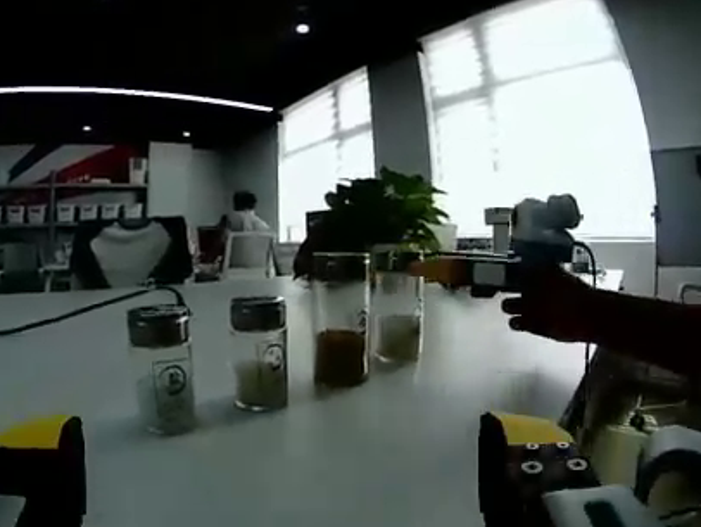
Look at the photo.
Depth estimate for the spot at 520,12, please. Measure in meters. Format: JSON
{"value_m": 2.03}
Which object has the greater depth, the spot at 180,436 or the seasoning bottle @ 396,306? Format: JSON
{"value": "seasoning bottle @ 396,306"}
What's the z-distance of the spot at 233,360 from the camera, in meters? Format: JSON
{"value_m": 0.27}
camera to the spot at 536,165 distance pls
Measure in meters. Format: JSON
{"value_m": 2.20}
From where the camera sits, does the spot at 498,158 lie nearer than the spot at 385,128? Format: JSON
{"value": true}
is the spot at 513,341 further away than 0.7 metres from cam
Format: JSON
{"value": false}
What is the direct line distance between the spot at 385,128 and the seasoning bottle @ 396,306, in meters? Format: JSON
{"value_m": 3.00}
